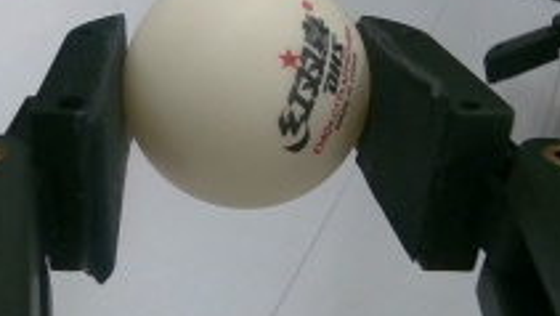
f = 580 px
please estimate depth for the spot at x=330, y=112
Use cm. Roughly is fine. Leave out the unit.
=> 10
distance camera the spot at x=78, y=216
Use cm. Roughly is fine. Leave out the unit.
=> 8
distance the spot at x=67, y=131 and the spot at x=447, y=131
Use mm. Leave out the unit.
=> 53
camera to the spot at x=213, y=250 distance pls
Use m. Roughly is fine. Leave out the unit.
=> 0.30
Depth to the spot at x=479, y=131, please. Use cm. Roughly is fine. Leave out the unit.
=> 8
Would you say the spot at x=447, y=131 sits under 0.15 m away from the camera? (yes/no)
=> Yes
